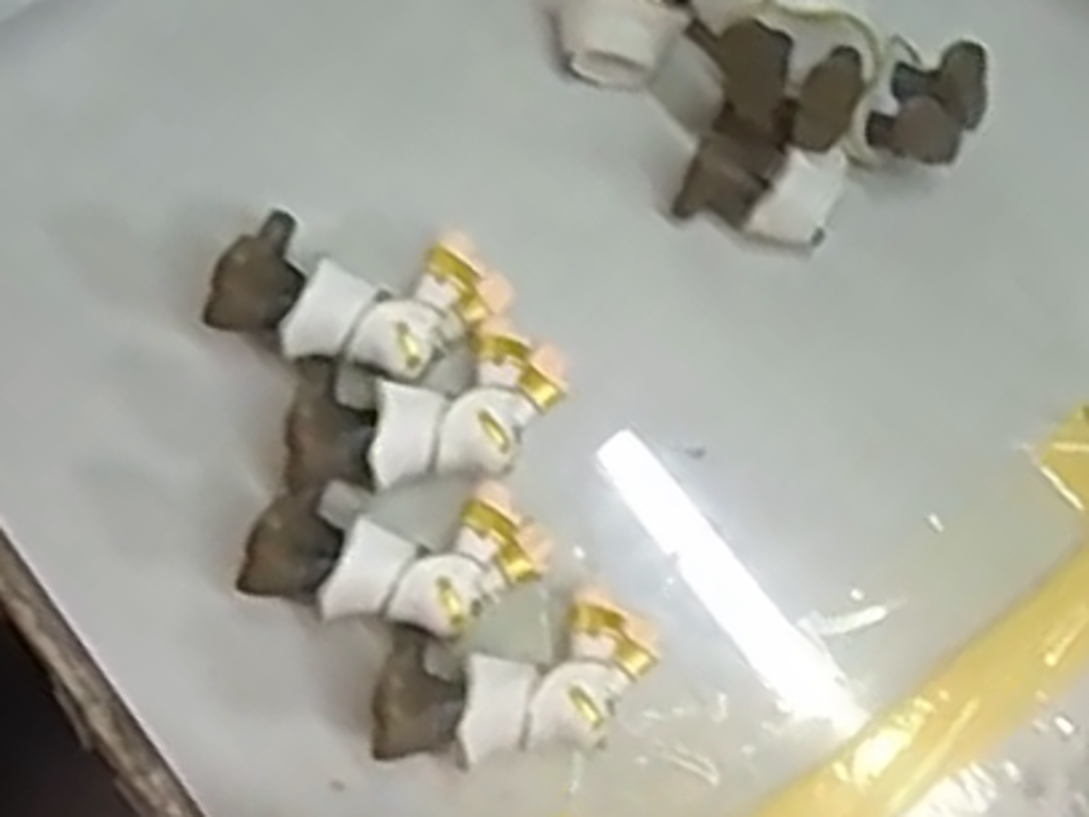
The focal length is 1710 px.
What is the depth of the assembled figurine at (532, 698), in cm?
28.7
